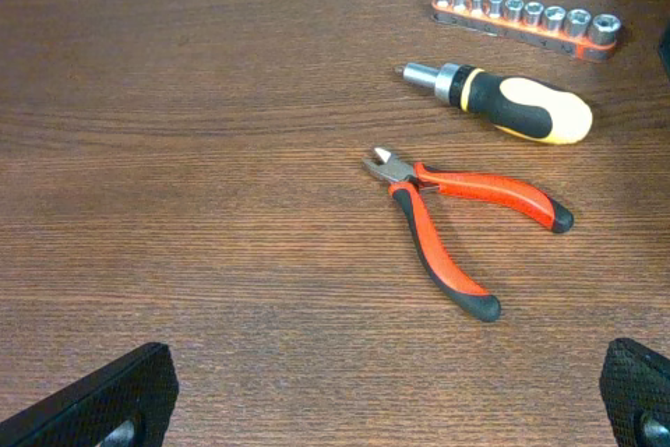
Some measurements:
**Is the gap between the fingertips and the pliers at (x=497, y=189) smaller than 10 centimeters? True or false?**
false

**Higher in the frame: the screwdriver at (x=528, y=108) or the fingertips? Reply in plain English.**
The screwdriver at (x=528, y=108) is higher in the frame.

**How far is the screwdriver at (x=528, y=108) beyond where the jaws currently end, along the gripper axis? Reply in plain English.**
Moving straight along its axis, the tool tip reaches the level of the screwdriver at (x=528, y=108) after 15.6 centimeters.

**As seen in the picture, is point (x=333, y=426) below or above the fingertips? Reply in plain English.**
In the picture, point (x=333, y=426) is below the fingertips.

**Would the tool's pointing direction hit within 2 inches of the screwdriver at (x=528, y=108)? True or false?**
false

